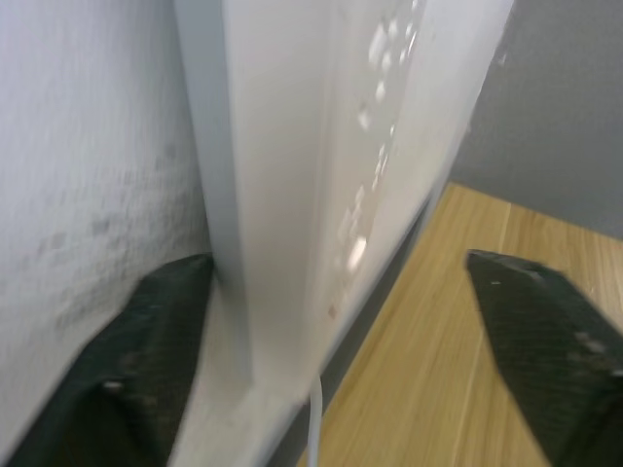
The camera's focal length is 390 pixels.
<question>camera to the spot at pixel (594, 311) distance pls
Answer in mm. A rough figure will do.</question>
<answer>67 mm</answer>
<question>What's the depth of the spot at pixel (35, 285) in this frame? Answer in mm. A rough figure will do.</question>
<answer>68 mm</answer>
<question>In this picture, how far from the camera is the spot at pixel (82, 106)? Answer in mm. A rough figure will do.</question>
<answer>64 mm</answer>
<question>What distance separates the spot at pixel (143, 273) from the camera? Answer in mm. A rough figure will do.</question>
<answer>84 mm</answer>
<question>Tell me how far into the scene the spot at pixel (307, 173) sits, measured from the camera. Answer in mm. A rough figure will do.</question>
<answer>84 mm</answer>
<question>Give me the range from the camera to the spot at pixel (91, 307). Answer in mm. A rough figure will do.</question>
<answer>77 mm</answer>
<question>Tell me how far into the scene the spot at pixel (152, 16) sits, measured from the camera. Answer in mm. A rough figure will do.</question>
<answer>64 mm</answer>
